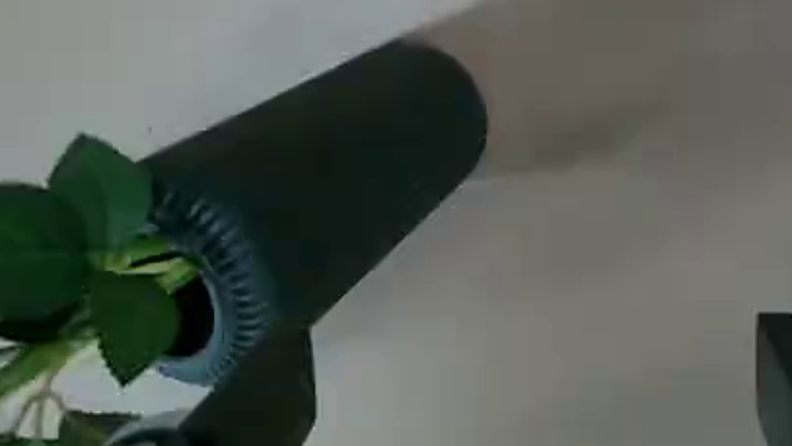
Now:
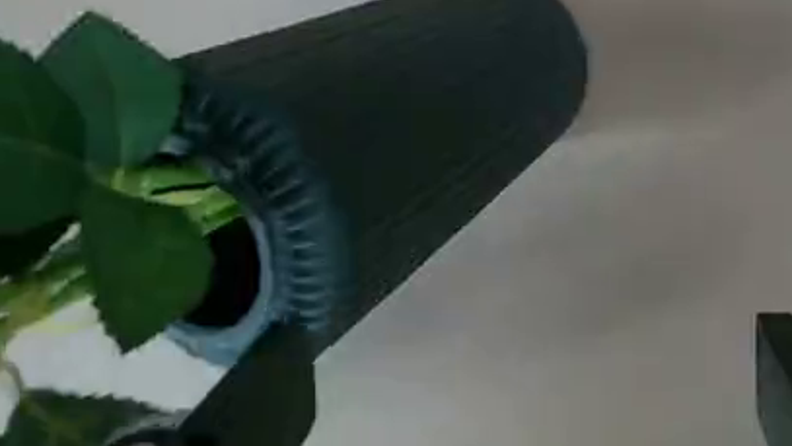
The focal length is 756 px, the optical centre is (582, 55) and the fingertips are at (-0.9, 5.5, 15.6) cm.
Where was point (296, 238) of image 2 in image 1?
[238, 293]
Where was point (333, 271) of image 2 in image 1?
[266, 314]
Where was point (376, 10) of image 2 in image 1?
[304, 95]
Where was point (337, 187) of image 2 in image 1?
[269, 254]
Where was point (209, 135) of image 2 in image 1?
[174, 221]
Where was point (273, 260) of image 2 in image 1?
[222, 309]
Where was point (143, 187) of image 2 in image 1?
[126, 262]
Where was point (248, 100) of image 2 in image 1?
[203, 192]
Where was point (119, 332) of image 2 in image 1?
[119, 372]
